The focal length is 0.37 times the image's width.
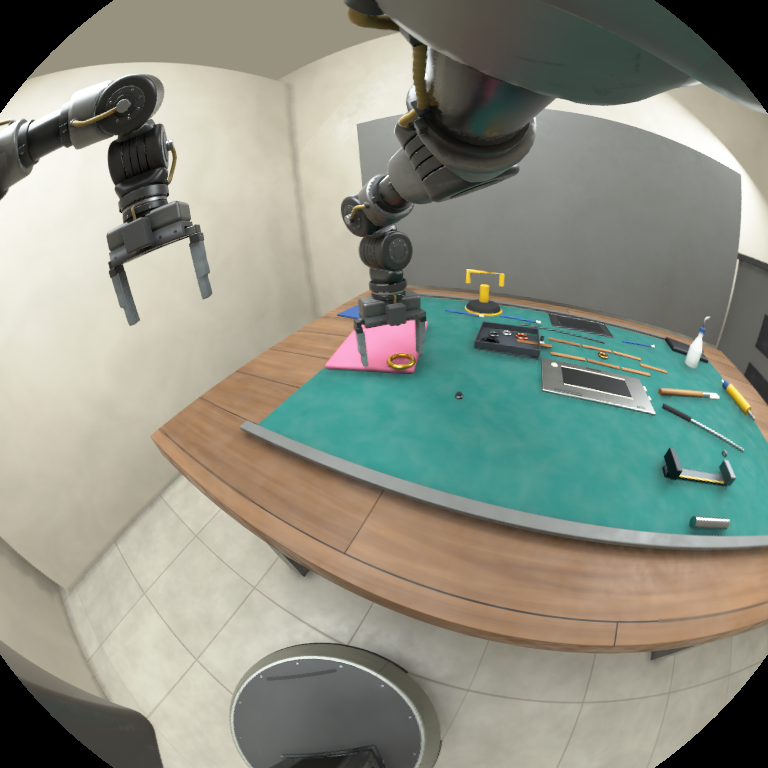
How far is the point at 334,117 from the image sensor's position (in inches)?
48.40

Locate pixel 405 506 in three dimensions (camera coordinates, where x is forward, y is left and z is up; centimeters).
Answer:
(33.5, -2.7, -15.5)

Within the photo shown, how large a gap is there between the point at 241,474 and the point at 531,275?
1.163 metres

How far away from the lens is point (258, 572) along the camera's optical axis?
0.866m

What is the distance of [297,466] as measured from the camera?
403mm

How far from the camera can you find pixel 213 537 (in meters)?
0.982

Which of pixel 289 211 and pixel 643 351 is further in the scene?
pixel 289 211

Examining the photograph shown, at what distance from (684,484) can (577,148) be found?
3.646 feet

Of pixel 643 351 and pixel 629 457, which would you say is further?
pixel 643 351

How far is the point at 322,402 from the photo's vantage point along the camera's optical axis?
1.711 ft

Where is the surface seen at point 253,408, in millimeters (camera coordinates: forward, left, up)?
(536, 267, -50)

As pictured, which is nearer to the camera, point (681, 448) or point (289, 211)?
point (681, 448)

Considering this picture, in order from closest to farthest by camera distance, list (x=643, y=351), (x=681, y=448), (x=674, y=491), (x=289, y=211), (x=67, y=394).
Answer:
(x=674, y=491) < (x=681, y=448) < (x=643, y=351) < (x=67, y=394) < (x=289, y=211)

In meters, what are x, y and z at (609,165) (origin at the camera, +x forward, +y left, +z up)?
(0.576, -0.831, 0.805)

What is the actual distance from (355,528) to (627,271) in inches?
49.26

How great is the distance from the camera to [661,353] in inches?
22.90

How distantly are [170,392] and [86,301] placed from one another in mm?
660

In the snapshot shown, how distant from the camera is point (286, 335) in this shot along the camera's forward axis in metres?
1.937

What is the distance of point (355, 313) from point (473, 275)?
546 millimetres

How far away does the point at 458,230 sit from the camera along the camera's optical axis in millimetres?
1017

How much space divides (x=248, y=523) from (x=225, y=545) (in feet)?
3.143

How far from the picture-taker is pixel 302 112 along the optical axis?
125.9 cm

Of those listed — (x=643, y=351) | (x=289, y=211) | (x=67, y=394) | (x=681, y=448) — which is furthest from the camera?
(x=289, y=211)
